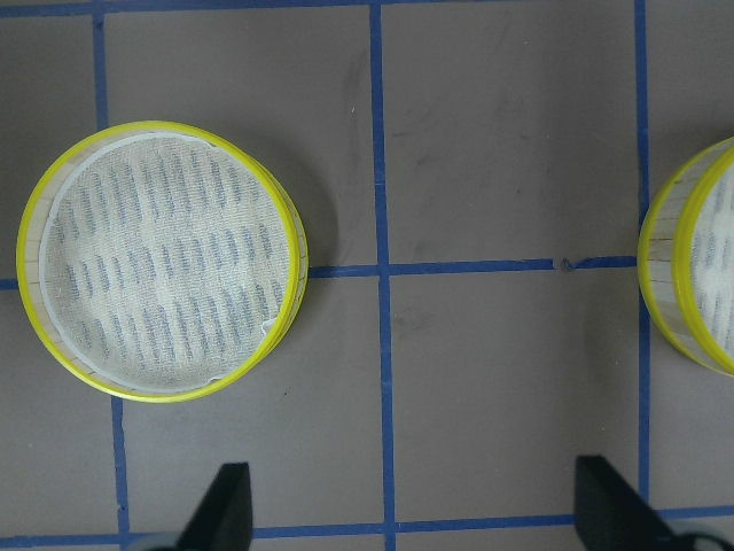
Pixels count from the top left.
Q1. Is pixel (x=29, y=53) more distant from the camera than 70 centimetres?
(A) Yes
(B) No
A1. (B) No

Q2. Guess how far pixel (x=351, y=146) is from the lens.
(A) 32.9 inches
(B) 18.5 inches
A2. (B) 18.5 inches

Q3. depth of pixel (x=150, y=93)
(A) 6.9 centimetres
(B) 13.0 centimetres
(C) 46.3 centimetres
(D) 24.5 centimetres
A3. (C) 46.3 centimetres

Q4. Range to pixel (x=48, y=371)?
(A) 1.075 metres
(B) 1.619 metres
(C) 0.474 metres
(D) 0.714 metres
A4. (C) 0.474 metres

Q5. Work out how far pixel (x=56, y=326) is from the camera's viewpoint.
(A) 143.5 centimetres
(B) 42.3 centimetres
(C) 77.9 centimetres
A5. (B) 42.3 centimetres

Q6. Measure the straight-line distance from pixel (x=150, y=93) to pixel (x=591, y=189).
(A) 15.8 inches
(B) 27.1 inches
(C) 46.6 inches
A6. (A) 15.8 inches

